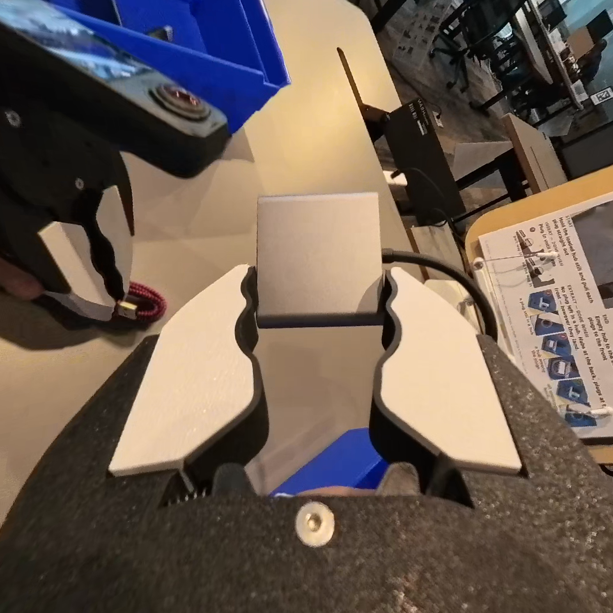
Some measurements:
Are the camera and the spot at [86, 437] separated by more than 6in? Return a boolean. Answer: False
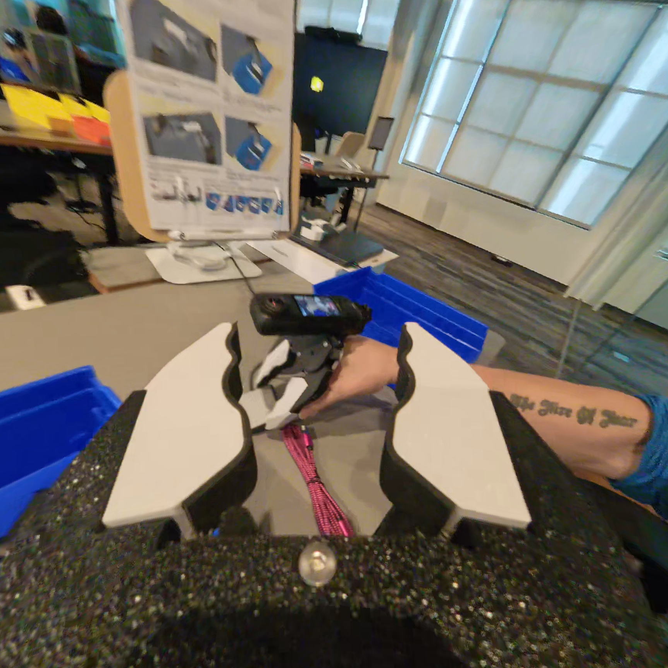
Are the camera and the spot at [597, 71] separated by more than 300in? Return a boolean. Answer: False
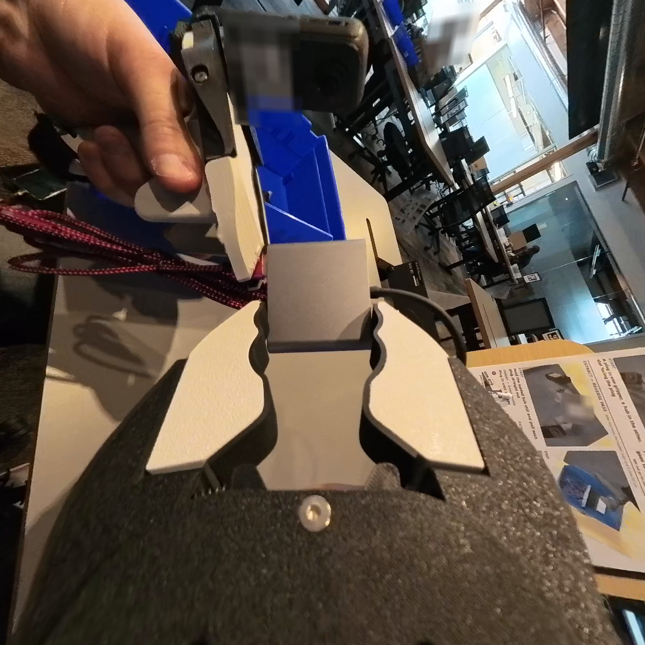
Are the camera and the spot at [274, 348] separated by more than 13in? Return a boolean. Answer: False
